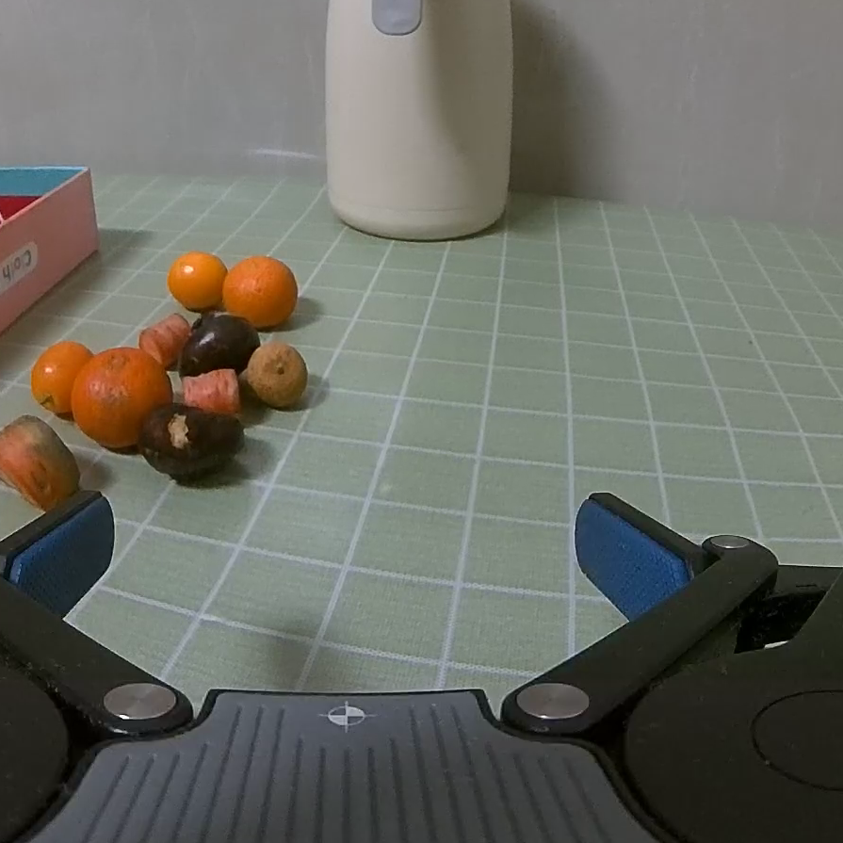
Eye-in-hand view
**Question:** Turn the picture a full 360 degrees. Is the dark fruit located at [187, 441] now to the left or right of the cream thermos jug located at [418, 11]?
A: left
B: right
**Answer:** A

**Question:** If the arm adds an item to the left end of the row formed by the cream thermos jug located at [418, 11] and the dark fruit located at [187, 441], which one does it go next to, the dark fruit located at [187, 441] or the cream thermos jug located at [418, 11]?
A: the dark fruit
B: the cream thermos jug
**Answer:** A

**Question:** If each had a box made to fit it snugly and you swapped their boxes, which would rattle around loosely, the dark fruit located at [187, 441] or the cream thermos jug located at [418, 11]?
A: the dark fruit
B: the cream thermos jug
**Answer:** A

